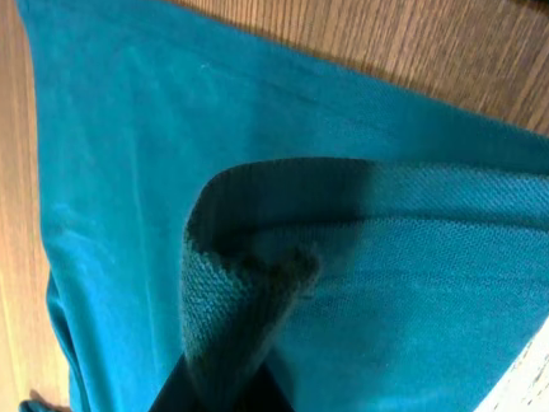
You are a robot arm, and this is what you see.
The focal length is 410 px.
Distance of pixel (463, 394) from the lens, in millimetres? 181
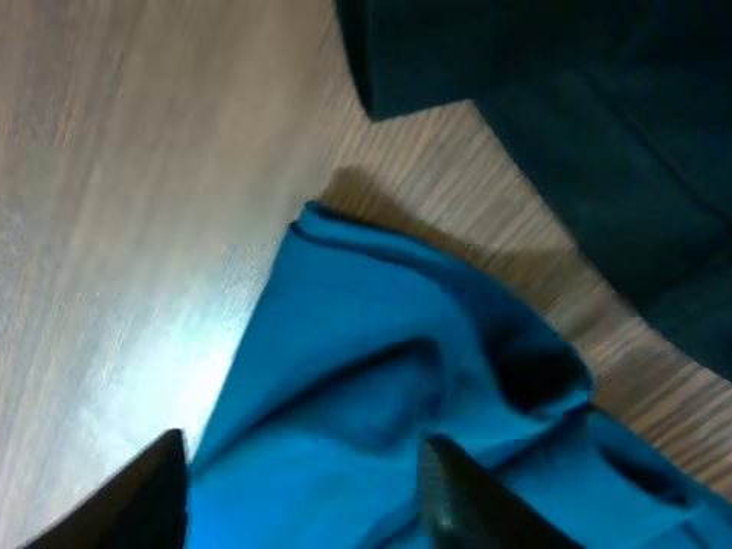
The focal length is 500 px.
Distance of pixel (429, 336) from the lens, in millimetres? 205
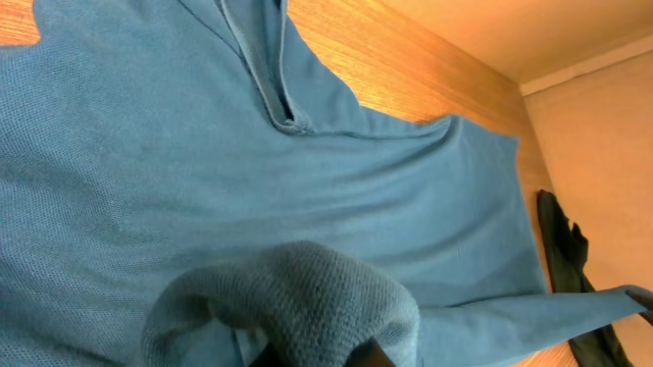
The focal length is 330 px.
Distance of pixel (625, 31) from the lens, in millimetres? 631
